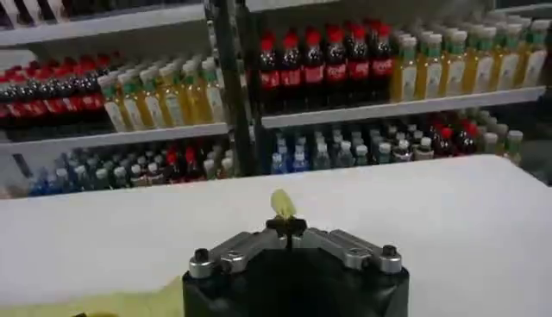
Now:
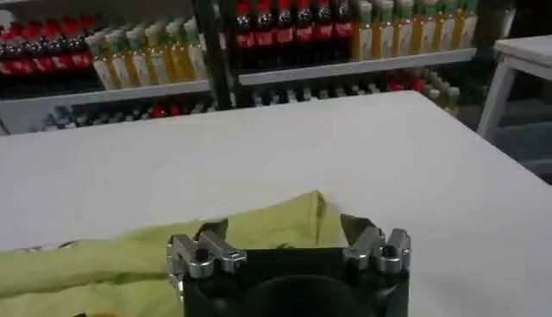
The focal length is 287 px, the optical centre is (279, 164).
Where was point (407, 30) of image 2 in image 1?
[458, 67]
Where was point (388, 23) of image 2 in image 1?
[436, 60]
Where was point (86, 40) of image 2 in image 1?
[99, 80]
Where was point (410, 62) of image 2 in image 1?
[462, 103]
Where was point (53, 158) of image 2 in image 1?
[16, 247]
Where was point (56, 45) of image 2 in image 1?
[67, 86]
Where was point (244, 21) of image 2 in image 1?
[268, 58]
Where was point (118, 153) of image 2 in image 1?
[97, 245]
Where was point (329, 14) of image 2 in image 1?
[365, 50]
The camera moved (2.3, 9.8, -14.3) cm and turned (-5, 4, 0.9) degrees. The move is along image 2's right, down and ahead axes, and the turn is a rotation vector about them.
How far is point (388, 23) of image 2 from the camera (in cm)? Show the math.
Same point in image 1: (436, 60)
Lens distortion: small
Without the rotation = (436, 60) rotated by (5, -4, -0.9) degrees = (414, 33)
Shift in x = 414 - 388 = 26 px
Pixels from centre = 414 - 279 = 135 px
Depth = (focal length * move right - pixels from centre * move ahead) / shift = (287 * 2.3 - 135 * (-14.3)) / 26 = (660.1 - (-1930.5)) / 26 = 2590.6 / 26 = 99.6 cm
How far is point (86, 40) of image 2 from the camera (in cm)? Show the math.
Same point in image 1: (99, 80)
Lens distortion: small
Without the rotation = (99, 80) rotated by (5, -4, -0.9) degrees = (62, 50)
Shift in x = 62 - 86 = -24 px
Pixels from centre = 62 - 279 = -217 px
Depth = (focal length * move right - pixels from centre * move ahead) / shift = (287 * 2.3 - (-217) * (-14.3)) / (-24) = (660.1 - 3103.1) / (-24) = -2443 / (-24) = 101.8 cm
